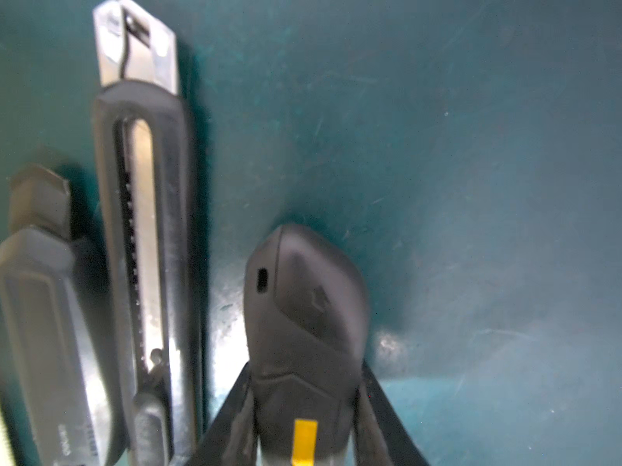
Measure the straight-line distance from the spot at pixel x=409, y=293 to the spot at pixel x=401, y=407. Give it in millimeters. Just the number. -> 45
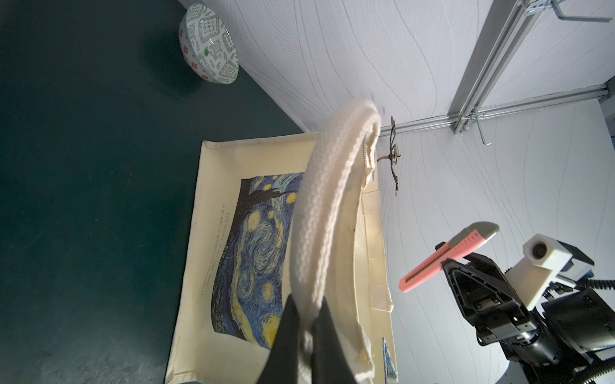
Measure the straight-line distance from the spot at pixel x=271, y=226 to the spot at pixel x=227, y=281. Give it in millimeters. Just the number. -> 96
